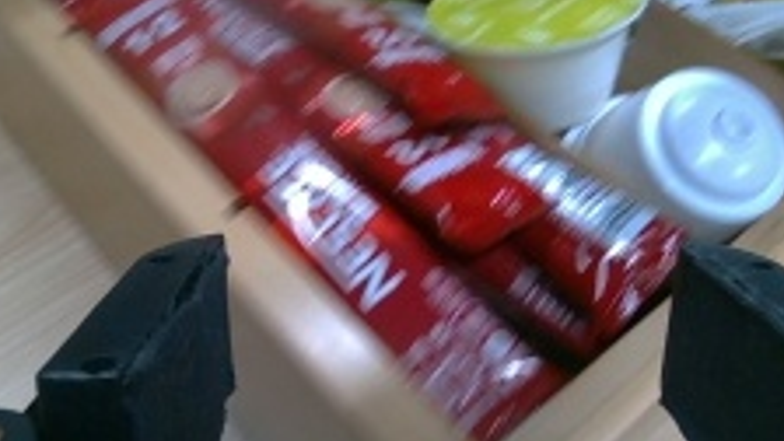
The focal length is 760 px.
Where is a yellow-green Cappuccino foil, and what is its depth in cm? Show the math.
Location: (547, 1)
Opposite edges: (432, 3), (642, 3)
Apparent size = 642 - 432 = 210 px
True size ≈ 5.1 cm
Distance from the camera = focal length × true size / apparent size = 760 × 5.1 / 210 = 18.5 cm
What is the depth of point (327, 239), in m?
0.149
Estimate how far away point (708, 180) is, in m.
0.162
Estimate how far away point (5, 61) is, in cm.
20.3
